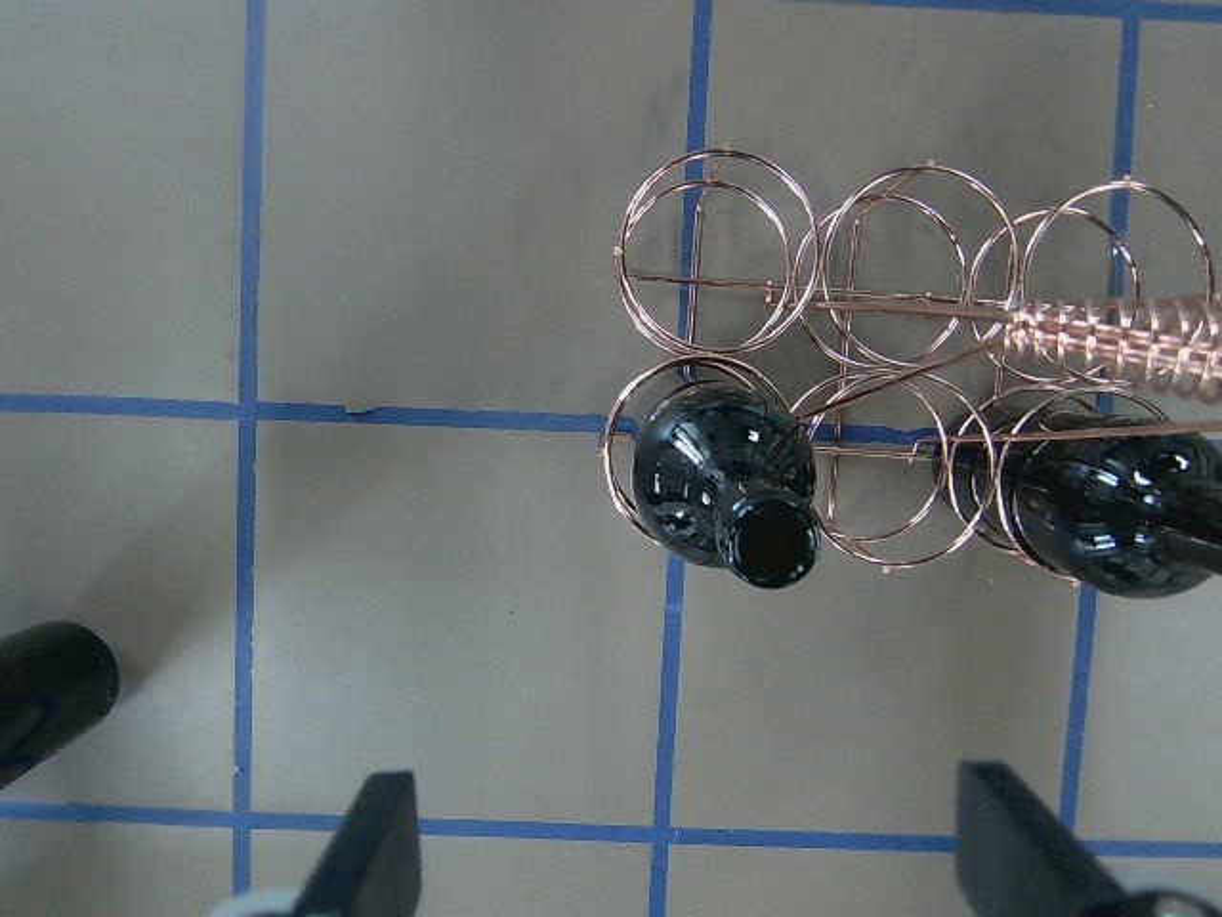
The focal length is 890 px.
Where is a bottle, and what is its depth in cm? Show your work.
Pixel: (722, 459)
Endpoints: (703, 564), (766, 396)
Span in pixels = √((766 - 703)² + (564 - 396)²) = 179 px
Actual span ≈ 7.0 cm
Depth = focal length · actual span / span in pixels = 890 · 7.0 / 179 = 34.8 cm
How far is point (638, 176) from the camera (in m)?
0.487
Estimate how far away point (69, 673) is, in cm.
47.0
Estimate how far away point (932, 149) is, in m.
0.487
